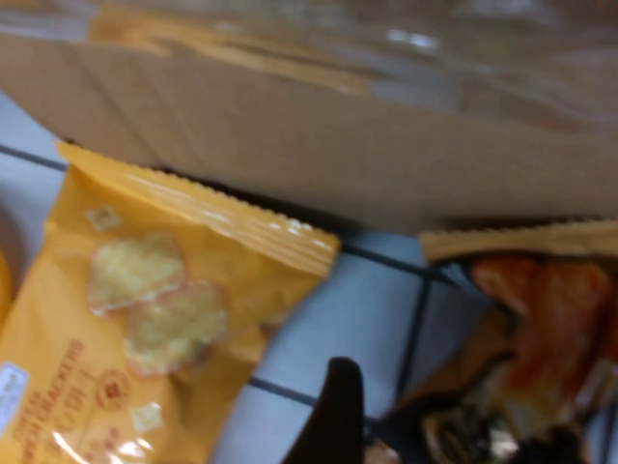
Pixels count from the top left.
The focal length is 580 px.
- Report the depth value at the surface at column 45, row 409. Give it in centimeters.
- 13.5 cm
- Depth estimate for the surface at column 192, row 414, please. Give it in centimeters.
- 13.6 cm
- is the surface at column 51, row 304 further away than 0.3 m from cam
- no
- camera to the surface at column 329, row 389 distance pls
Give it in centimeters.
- 10.0 cm
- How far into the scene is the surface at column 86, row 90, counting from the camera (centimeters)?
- 9.9 cm
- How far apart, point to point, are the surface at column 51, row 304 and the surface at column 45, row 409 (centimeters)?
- 2.4 cm
